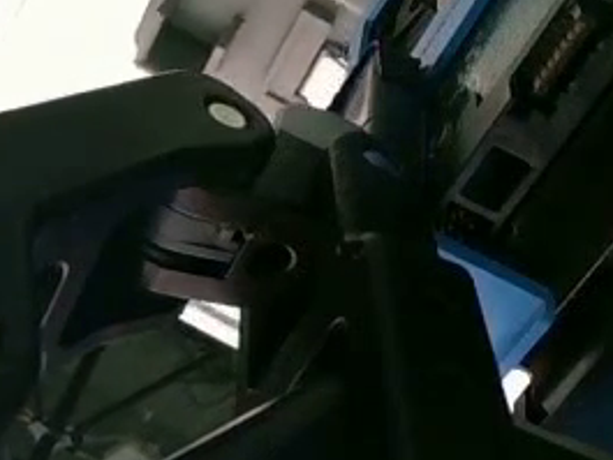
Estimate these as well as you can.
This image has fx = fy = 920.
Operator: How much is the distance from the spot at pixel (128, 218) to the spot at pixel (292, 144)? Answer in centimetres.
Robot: 2.7 cm
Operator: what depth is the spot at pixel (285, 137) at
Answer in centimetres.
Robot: 12.2 cm
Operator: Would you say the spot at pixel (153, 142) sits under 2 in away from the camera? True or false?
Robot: False
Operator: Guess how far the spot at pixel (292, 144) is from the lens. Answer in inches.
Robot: 4.8 in
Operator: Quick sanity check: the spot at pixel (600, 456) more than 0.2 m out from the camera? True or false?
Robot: False
